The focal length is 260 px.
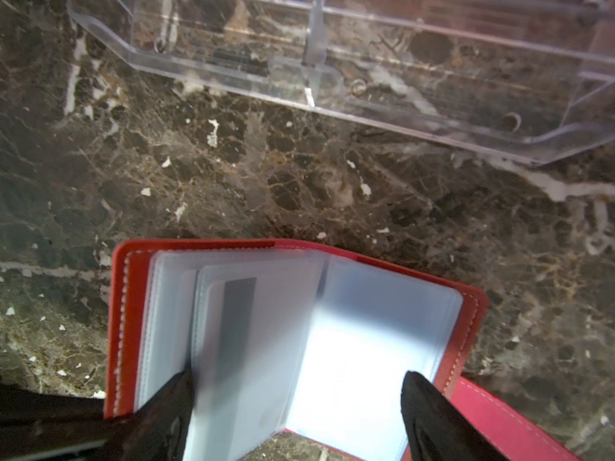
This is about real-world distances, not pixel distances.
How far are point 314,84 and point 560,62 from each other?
0.308 feet

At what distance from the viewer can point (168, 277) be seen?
0.077m

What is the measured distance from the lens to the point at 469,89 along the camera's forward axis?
11.0 centimetres

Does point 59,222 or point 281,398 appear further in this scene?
point 59,222

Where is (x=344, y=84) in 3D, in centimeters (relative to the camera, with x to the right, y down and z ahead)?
(1.6, -6.0, 11.7)

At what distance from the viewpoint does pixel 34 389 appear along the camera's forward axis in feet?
0.584

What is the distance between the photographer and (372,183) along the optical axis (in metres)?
0.121

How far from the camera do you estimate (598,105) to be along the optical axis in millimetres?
105

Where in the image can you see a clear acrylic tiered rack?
(408, 79)

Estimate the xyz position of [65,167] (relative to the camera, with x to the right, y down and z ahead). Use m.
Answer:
(-0.144, -0.035, 0.147)

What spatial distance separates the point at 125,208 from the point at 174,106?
0.062 metres

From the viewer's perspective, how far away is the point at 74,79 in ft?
0.452

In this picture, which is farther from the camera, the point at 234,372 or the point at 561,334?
the point at 561,334

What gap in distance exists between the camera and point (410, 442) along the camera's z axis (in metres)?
0.087

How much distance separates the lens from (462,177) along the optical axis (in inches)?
4.54

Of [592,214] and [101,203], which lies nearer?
[592,214]

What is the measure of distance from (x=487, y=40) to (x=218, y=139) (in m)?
0.121
